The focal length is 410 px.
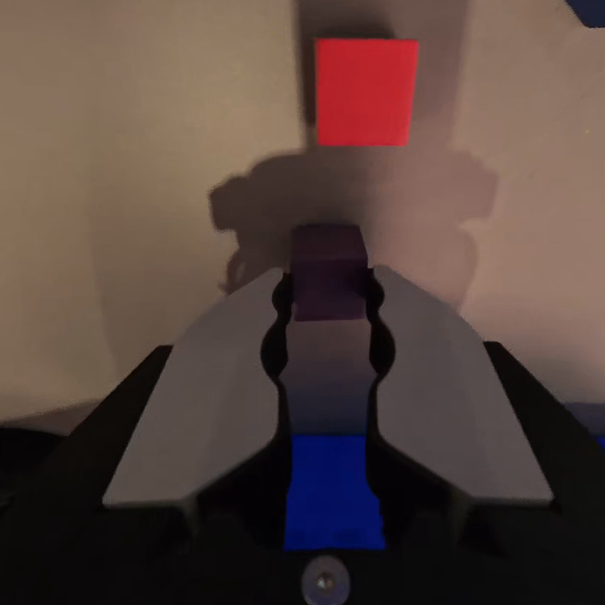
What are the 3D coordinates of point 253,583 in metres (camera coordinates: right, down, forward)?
(-0.006, 0.034, 0.051)

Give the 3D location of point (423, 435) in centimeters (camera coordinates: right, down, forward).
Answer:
(2.2, 2.4, 7.2)

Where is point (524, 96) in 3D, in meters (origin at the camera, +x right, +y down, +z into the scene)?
(0.073, -0.067, 0.127)

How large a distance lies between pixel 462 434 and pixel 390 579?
0.099 feet

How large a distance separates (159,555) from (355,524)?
12.9cm

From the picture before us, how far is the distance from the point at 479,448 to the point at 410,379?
20mm

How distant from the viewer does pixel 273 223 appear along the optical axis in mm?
152

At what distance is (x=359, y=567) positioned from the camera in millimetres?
52

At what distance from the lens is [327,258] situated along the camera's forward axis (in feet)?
0.419

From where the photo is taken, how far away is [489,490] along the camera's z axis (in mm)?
63

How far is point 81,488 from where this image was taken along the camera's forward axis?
0.225 ft

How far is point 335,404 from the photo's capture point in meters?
0.205

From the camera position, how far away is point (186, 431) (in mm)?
77

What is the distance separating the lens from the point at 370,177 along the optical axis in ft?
0.466

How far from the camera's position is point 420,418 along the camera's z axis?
0.248 feet

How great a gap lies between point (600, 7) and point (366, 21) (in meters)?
0.062
